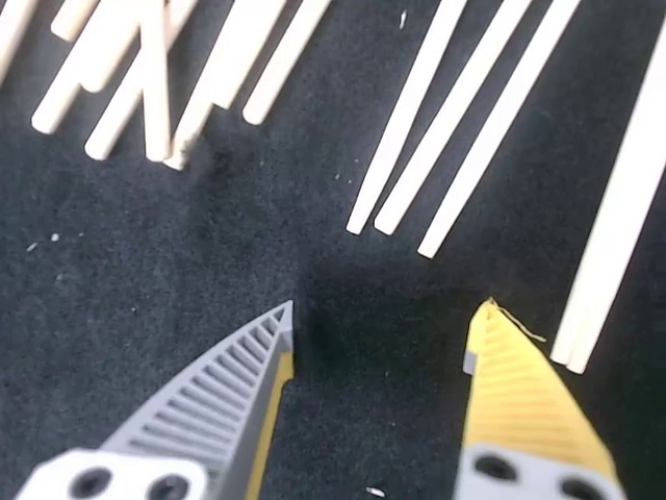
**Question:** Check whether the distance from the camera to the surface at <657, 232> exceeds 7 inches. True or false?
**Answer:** False

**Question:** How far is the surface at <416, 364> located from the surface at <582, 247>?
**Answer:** Roughly 2.2 inches

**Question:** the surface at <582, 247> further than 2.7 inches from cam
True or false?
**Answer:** True

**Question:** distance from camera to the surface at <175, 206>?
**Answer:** Roughly 5.2 inches

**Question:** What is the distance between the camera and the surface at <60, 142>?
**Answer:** Roughly 5.2 inches

